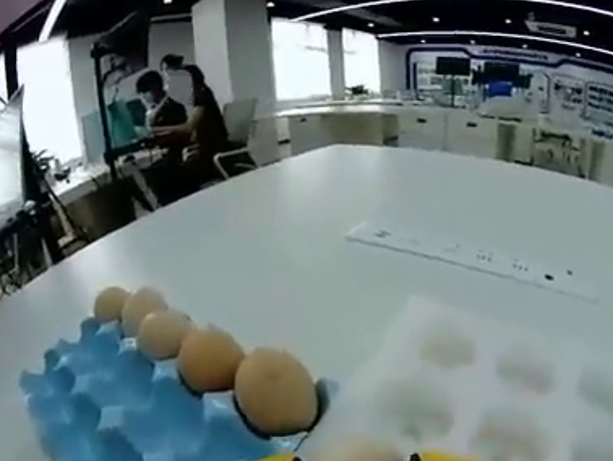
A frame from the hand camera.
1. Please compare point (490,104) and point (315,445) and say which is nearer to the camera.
point (315,445)
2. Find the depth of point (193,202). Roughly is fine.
0.7 meters
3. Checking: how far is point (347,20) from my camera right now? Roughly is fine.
6.1 meters
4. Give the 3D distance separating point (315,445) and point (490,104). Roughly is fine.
2.8 meters
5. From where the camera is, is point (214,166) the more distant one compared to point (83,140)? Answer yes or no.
no
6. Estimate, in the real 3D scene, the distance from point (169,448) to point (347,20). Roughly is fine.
7.4 meters
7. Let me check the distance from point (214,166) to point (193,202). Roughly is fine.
1.7 meters
